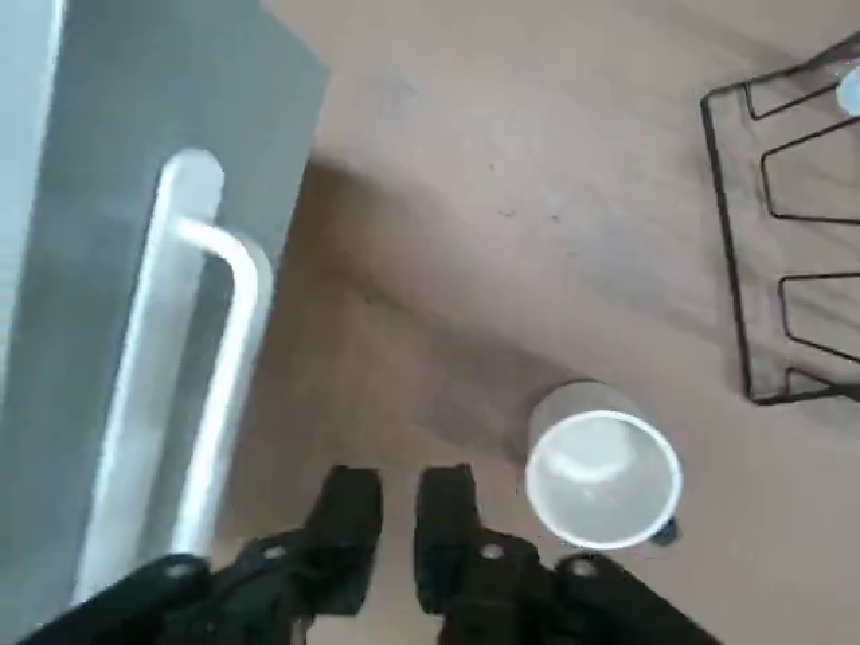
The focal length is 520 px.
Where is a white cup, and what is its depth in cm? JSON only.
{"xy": [605, 480], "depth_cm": 40.6}
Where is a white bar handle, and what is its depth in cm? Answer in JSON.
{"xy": [249, 265], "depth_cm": 16.0}
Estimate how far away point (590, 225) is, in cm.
38.6
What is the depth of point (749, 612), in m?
0.42
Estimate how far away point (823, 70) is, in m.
0.35
